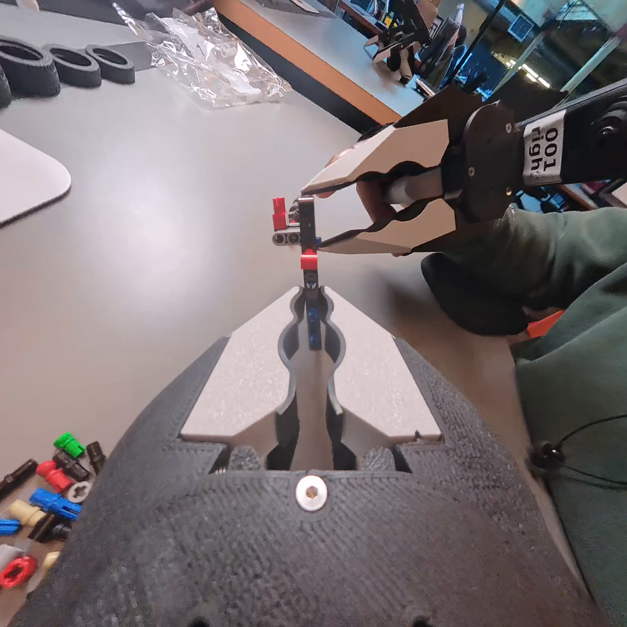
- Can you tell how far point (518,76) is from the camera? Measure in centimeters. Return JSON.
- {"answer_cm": 97.6}
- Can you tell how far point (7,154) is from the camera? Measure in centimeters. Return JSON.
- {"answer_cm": 18.2}
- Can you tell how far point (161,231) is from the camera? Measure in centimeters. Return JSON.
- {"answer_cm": 20.8}
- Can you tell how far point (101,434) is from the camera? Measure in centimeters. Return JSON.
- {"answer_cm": 12.7}
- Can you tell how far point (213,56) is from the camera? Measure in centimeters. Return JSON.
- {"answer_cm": 39.3}
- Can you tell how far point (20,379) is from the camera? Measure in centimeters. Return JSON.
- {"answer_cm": 12.5}
